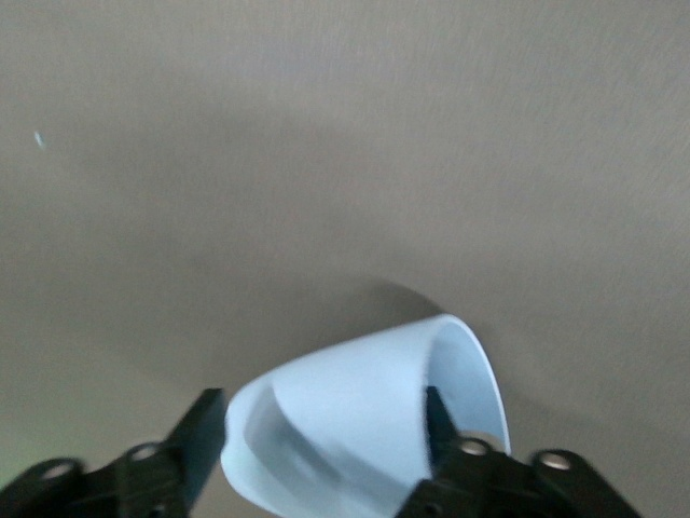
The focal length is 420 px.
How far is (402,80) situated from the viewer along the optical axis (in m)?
0.163

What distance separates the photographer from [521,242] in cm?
16.7

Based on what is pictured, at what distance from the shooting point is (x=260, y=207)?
19.4 centimetres

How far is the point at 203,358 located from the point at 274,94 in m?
0.142

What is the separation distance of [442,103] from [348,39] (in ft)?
0.148

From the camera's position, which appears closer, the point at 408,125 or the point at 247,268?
the point at 408,125

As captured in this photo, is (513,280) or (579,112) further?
(513,280)

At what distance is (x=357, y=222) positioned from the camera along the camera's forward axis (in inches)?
7.22

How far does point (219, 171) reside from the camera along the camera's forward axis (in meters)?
0.195

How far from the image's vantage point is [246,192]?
194 millimetres

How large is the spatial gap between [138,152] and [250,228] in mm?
68

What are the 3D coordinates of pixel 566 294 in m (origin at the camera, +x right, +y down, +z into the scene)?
(0.088, 0.012, 0.167)

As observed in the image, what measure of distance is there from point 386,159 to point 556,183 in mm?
66

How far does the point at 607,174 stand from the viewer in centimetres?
15.2

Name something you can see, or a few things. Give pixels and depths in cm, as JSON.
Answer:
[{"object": "pale-blue cup", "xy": [356, 422], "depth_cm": 13.1}]

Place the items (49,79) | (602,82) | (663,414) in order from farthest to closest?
(49,79)
(663,414)
(602,82)

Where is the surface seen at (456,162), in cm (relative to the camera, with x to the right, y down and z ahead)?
(4.3, -4.0, 16.6)

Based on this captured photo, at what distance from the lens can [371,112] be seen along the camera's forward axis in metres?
0.169
